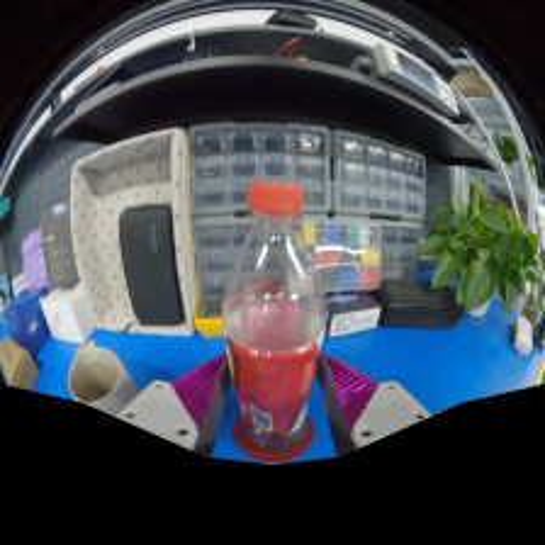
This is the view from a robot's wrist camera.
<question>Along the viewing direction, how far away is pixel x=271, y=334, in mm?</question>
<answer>Approx. 94 mm.</answer>
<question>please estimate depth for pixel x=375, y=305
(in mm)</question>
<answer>Approx. 353 mm.</answer>
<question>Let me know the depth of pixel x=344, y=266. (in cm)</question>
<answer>Approx. 38.7 cm.</answer>
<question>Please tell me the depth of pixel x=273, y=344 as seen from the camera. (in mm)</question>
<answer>Approx. 95 mm.</answer>
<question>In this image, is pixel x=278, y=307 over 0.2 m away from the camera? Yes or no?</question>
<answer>No.</answer>
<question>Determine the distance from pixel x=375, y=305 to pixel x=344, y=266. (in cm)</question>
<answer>Approx. 9.5 cm.</answer>
